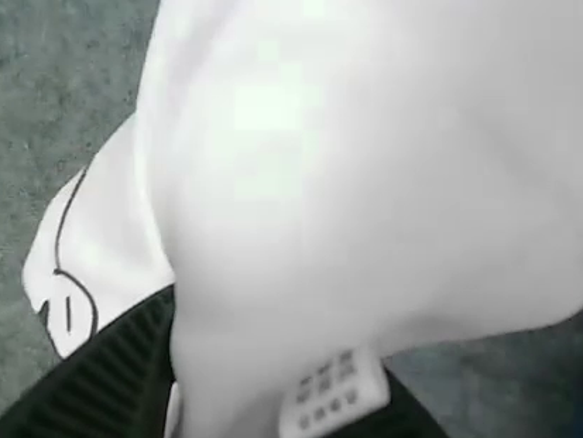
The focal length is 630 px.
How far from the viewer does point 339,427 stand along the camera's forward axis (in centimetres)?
9.4

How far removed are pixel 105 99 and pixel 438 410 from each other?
179mm

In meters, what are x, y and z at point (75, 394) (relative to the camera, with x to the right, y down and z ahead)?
(-0.032, 0.026, 0.095)

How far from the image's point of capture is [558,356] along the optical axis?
0.250m

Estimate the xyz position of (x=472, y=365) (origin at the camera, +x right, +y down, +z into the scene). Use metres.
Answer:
(0.070, 0.057, 0.253)

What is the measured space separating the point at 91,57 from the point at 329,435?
0.197 metres

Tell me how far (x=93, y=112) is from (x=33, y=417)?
0.178 metres

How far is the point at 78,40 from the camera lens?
0.244m

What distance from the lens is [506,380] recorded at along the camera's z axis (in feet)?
0.830

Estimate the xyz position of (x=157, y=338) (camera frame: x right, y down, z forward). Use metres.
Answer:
(-0.023, 0.021, 0.111)

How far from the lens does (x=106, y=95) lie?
24.6cm

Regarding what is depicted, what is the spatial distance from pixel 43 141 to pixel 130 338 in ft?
0.547

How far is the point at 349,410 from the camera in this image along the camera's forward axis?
9.6 centimetres

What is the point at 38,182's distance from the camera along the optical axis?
0.253 m

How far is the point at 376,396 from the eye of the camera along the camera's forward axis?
9.7 cm

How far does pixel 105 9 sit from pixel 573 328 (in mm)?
217

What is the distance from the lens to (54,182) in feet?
0.828

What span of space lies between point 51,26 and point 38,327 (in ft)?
0.398
